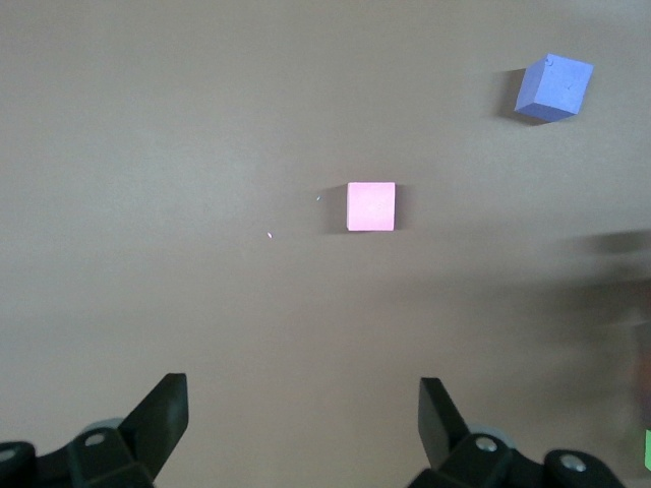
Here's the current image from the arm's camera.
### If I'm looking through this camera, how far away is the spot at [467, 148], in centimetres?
56.5 cm

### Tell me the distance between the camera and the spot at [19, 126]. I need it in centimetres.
56.5 cm

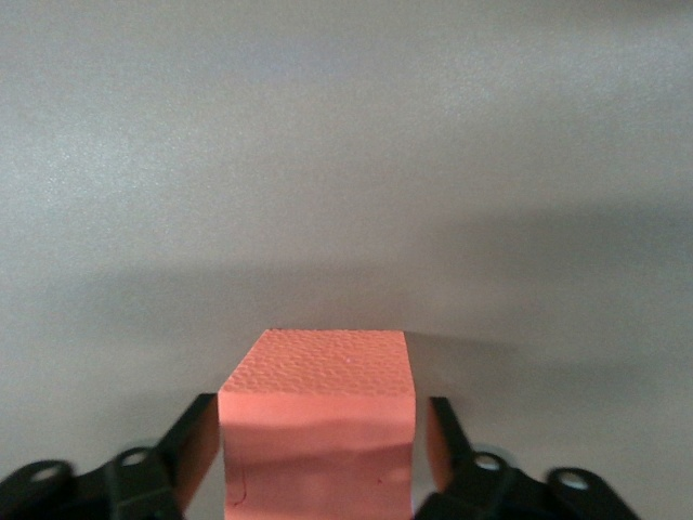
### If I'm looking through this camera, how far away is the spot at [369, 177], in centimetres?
16.6 cm

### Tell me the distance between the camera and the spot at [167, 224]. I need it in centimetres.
17.4 cm

